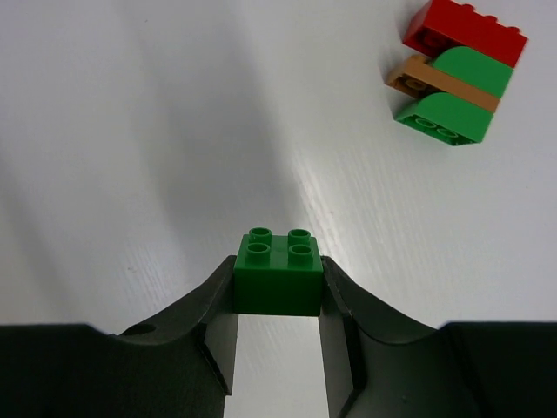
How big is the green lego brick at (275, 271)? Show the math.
Actual size ≈ 3.1 cm
Opposite edges: (234, 270), (322, 273)
Size in pixels = √((322 − 234)² + (273 − 270)²) = 88 px
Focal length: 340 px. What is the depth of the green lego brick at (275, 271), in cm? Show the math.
Distance = focal length × actual size ÷ size in pixels = 340 × 3.1 ÷ 88 = 12.0 cm
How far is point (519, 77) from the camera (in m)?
0.234
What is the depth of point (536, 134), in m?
0.240
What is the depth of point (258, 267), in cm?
12.0
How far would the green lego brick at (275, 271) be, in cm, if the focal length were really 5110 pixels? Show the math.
Distance = focal length × actual size ÷ size in pixels = 5110 × 3.1 ÷ 88 = 180.0 cm
